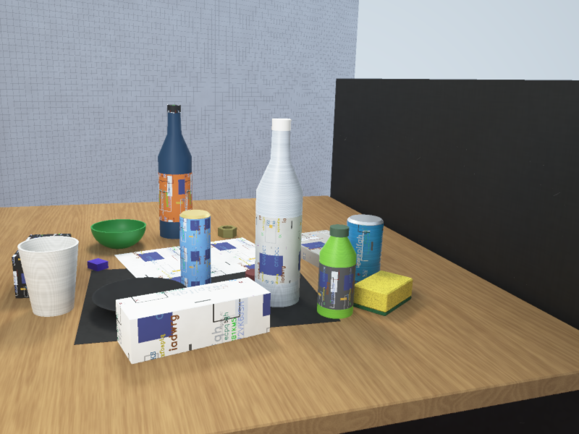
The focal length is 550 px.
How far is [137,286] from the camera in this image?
3.031ft

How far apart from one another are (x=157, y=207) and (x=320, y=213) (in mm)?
465

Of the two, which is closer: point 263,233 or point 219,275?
point 263,233

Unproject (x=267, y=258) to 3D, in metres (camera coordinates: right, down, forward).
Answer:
(-0.035, 0.067, 0.875)

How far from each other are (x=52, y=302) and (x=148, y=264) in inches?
10.47

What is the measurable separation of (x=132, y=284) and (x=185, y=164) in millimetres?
383

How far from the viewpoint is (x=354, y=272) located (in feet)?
2.795

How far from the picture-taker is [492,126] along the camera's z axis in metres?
1.032

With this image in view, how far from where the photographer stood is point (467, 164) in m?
1.108

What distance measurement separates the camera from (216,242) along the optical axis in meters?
1.233

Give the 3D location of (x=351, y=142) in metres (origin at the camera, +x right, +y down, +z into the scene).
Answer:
(0.186, -0.222, 1.635)

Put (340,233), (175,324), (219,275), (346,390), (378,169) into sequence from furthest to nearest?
(378,169) > (219,275) > (340,233) > (175,324) > (346,390)

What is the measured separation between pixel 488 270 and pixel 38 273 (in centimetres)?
80.1

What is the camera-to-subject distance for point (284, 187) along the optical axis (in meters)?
0.850

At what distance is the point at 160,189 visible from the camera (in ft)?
4.068

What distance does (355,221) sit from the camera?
38.23 inches

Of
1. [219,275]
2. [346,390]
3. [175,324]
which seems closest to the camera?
[346,390]

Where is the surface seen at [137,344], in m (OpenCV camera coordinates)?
(-0.194, 0.163, 0.696)

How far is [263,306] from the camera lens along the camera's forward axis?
0.784 metres

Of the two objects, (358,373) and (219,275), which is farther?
(219,275)

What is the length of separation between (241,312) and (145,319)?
0.137 metres

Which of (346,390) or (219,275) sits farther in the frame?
(219,275)

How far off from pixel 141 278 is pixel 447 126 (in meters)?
0.704
